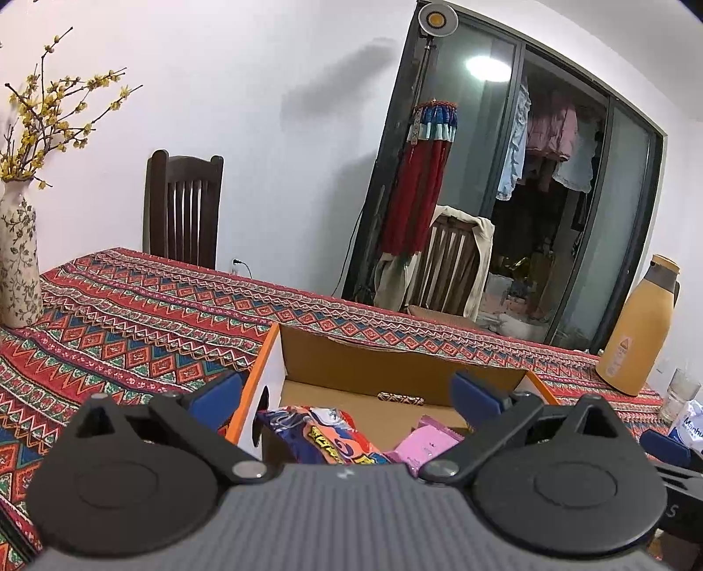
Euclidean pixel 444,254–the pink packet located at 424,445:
143.3 centimeters
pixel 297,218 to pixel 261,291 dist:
131.8 centimeters
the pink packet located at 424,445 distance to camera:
28.5 centimeters
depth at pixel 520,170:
233.5 centimeters
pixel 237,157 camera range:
123.9 centimeters
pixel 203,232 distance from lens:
105.0 centimeters
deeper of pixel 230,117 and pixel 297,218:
Pixel 297,218
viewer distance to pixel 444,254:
161.2 centimeters
